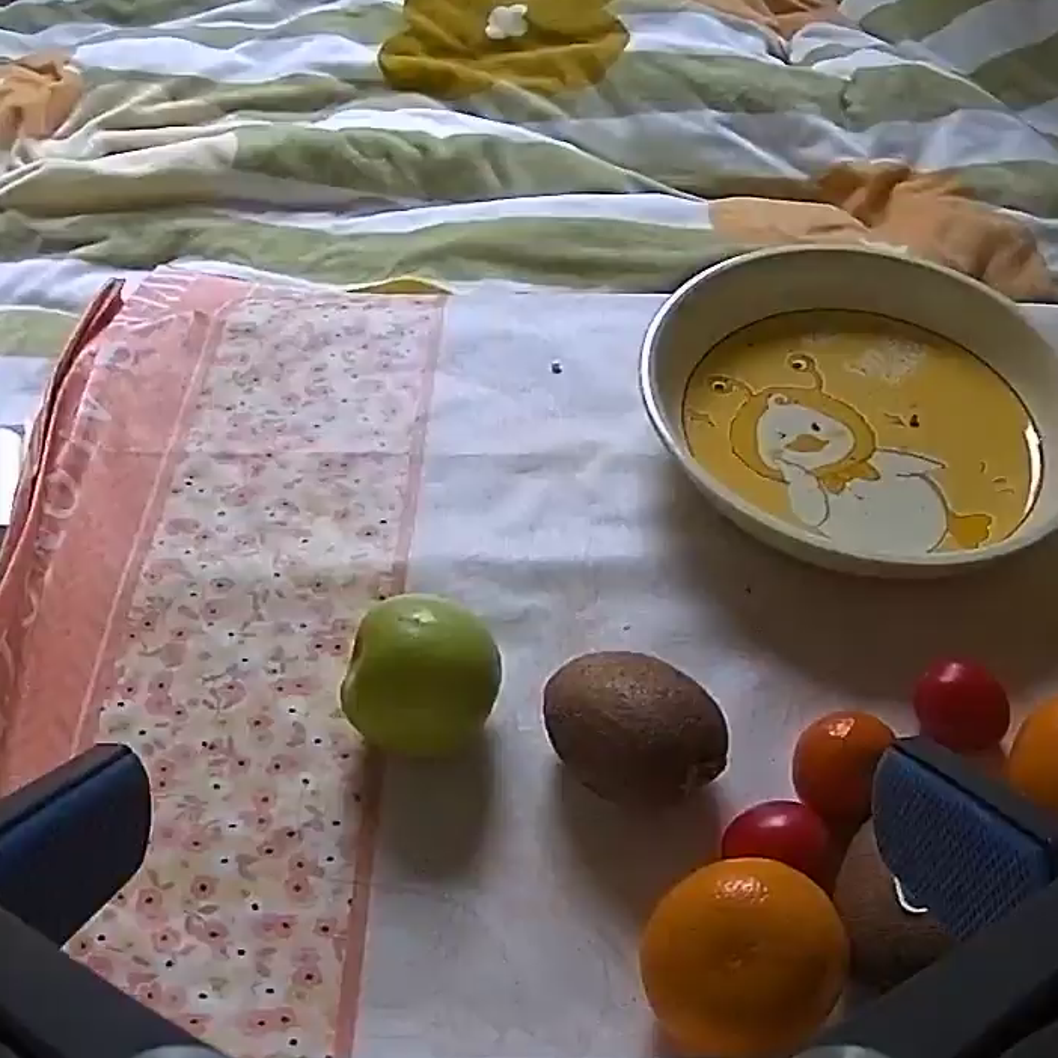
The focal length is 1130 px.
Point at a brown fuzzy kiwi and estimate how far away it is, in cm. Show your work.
Location: (635, 727)
Opposite edges: (544, 728), (727, 728)
Apparent size = 727 − 544 = 183 px
Physical size ≈ 5.8 cm
Distance = focal length × physical size / apparent size = 1130 × 5.8 / 183 = 35.8 cm
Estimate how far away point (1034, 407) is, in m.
0.471
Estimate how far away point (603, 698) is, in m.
0.352
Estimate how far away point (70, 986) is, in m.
0.069
